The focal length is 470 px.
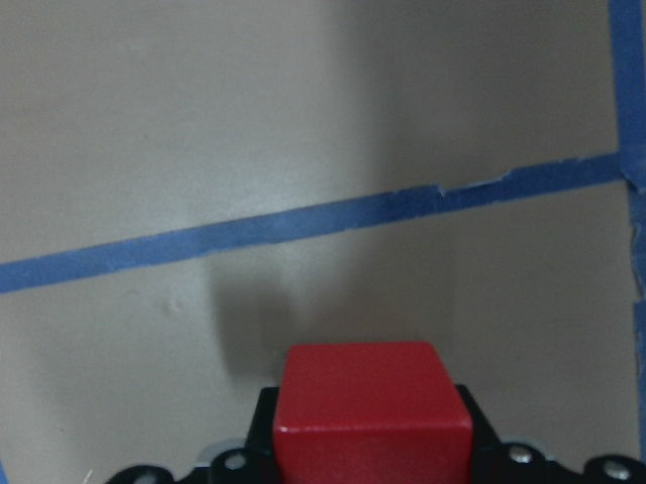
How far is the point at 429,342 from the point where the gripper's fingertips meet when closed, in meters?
0.03

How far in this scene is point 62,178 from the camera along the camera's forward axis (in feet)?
0.50

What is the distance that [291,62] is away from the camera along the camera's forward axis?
5.65 inches

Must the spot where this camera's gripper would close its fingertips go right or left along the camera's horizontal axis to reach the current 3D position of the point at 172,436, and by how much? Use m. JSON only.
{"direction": "left", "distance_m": 0.068}

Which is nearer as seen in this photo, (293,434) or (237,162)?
(293,434)

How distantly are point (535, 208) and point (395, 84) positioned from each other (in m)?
0.06

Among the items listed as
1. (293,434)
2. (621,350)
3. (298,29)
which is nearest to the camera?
(293,434)

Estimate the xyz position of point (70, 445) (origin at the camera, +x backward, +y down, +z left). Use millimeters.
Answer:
(-170, 73, 93)

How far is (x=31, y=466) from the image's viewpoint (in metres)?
0.17

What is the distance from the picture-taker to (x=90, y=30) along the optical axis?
142 mm

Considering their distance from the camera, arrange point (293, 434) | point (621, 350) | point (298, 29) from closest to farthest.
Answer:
point (293, 434) → point (298, 29) → point (621, 350)

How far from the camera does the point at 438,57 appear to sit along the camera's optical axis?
0.470ft

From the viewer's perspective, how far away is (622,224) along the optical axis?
15.3 centimetres

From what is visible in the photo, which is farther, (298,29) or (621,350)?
(621,350)

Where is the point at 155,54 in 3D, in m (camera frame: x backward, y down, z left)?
(-0.143, -0.058, 0.052)

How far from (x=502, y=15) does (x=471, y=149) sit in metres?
0.04

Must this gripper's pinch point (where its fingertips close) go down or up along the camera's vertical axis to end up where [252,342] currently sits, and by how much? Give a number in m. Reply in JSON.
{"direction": "up", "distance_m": 0.023}

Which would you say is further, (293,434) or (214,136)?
(214,136)

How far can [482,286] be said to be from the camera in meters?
0.16

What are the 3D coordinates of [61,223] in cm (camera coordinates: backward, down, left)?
(-15.4, -0.7, 8.7)

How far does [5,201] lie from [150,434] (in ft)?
0.31

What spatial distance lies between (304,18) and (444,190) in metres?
0.07

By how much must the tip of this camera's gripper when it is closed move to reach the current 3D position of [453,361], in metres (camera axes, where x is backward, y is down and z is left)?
(-0.003, -0.016, -0.032)

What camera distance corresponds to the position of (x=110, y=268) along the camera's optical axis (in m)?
0.16

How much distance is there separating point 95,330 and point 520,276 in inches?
5.74

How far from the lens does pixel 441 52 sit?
14.3 centimetres
